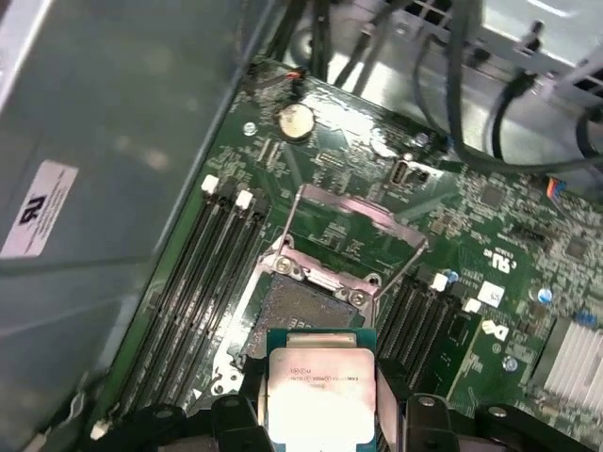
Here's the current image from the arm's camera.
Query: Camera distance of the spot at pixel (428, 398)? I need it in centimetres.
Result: 10.9 centimetres or so.
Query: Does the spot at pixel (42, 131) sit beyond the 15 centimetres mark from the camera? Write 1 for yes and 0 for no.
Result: 0
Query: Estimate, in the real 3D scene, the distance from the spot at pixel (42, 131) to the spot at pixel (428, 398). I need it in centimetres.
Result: Somewhere around 13.1 centimetres.
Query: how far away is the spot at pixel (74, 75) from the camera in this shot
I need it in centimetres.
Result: Around 9.9 centimetres.
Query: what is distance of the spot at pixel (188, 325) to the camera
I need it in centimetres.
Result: Roughly 21.5 centimetres from the viewpoint.
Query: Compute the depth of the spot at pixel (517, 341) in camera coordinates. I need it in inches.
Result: Around 8.6 inches.
